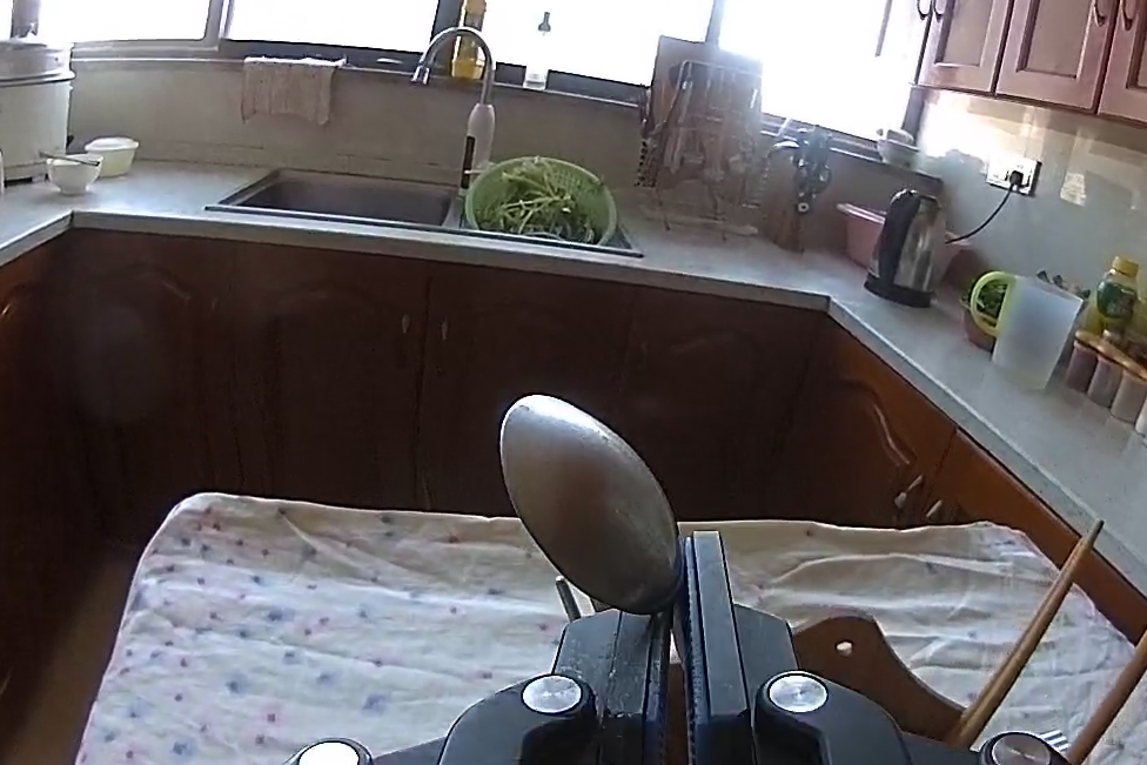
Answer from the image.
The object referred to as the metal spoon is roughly 37 mm long.
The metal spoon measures 19 mm across.
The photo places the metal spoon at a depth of 97 mm.
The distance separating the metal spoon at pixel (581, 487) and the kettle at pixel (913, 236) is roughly 1403 mm.
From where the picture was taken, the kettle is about 1375 mm away.
